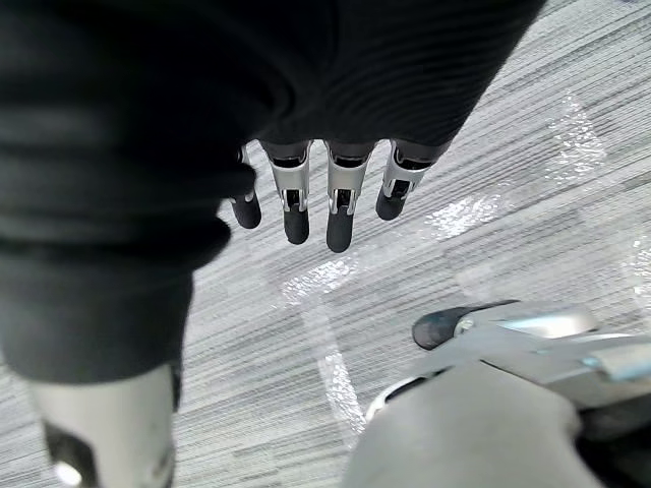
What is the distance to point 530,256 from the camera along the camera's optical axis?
0.47 meters

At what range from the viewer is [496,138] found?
49.7 centimetres

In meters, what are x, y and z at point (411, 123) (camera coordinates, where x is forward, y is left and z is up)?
(0.076, -0.024, 0.033)

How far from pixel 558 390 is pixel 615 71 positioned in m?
0.61

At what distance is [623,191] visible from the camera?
443mm

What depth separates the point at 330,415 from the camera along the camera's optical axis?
0.56 metres

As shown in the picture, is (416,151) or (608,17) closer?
(416,151)

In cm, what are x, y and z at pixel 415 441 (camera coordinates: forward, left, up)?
(9.6, -3.1, -5.8)

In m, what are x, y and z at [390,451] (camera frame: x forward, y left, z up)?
(0.100, -0.024, -0.063)

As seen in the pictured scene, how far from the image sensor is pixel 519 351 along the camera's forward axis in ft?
0.47

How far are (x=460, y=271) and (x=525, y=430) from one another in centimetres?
45.1

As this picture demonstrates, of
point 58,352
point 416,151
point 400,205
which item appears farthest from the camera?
point 400,205

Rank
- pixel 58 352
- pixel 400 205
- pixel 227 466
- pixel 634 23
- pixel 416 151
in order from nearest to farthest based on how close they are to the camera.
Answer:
1. pixel 58 352
2. pixel 416 151
3. pixel 400 205
4. pixel 634 23
5. pixel 227 466

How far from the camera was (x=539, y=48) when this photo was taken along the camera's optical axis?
48.6 centimetres

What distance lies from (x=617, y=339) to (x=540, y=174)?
0.45 m

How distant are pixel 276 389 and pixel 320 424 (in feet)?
0.34

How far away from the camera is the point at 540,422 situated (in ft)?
0.28

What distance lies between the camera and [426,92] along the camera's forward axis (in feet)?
0.21

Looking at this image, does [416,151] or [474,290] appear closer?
[416,151]

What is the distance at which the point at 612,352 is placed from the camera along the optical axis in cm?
11.0

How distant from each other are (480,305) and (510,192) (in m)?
0.19

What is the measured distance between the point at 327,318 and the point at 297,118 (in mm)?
521

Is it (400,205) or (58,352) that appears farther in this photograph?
(400,205)
